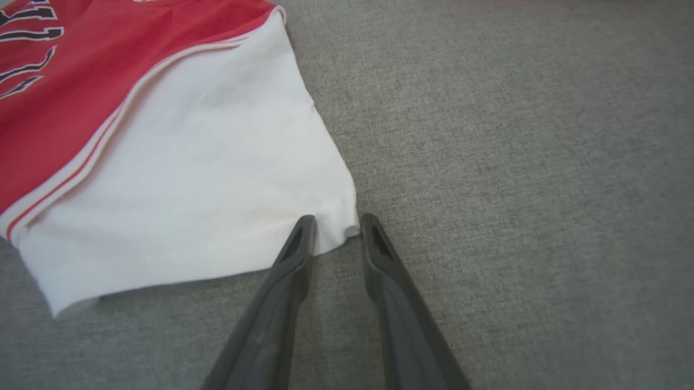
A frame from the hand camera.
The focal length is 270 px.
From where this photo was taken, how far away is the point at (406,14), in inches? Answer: 5.6 in
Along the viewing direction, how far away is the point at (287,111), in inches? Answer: 4.5 in
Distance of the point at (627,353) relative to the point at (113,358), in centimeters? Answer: 16.1 cm
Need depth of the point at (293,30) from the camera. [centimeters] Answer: 14.5 cm
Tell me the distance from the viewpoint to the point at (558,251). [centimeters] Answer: 8.3 cm
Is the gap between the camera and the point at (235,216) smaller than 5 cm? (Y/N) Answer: N
